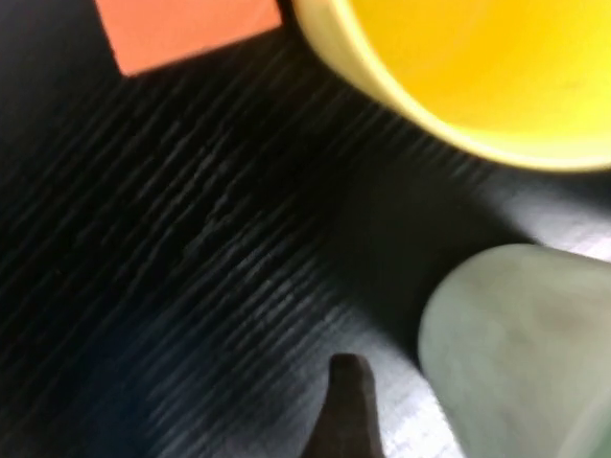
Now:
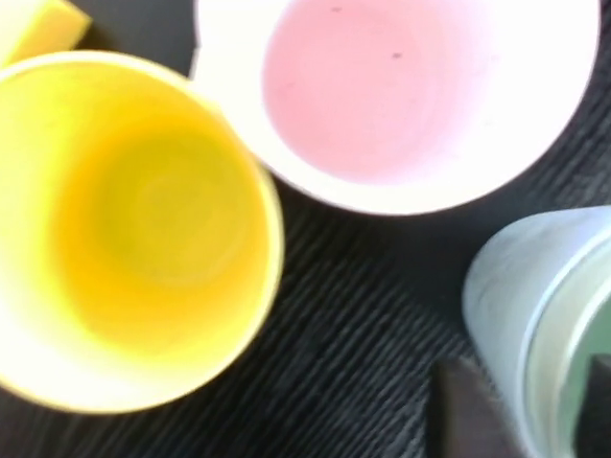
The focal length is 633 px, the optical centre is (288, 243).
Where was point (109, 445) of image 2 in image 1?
[226, 266]
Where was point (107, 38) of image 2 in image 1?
out of view
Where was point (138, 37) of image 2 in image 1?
out of view
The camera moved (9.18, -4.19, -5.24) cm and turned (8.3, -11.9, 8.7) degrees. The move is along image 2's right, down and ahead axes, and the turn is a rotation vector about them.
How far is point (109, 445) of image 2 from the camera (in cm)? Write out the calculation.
Same point in image 1: (226, 266)
Lens distortion: small
Without the rotation = (226, 266) rotated by (-8.3, 11.9, -8.7) degrees = (369, 358)
Parallax in x = 369 - 109 = 260 px
Pixels from centre = 369 - 288 = 81 px
Depth = (focal length * move right - pixels from centre * move ahead) / parallax = (633 * 9.18 - 81 * (-5.24)) / 260 = (5810.94 - (-424.44)) / 260 = 6235.38 / 260 = 24.0 cm
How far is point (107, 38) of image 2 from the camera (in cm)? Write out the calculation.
Same point in image 1: out of view, so can't triangulate
Depth by eye: about 23.3 cm
